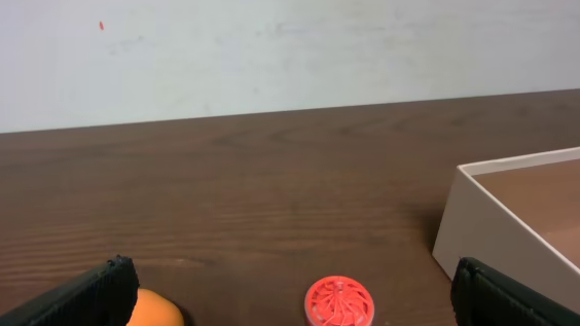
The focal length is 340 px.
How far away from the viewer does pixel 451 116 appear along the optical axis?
0.582 meters

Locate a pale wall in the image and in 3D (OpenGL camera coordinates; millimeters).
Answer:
[287,33], at (-4, 214, -547)

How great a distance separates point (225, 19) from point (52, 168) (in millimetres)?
337

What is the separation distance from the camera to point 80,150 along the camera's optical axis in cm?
51.4

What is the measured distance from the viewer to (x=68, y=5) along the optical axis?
1.610ft

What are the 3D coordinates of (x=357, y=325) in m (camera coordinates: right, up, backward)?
(0.048, -0.116, -0.239)

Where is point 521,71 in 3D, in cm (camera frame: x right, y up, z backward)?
(45.1, 17.8, -64.0)

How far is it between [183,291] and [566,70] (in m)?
0.793

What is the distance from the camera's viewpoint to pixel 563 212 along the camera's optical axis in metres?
0.326

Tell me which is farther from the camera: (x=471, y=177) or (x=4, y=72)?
(x=4, y=72)

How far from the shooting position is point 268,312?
275 millimetres

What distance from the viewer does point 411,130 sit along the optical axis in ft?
1.785

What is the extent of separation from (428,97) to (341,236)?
0.419m

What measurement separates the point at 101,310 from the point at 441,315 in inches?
10.46

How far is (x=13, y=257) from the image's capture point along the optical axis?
12.97 inches

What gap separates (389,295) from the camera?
28.6 cm

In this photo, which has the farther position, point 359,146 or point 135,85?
point 135,85

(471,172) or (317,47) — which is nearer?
(471,172)
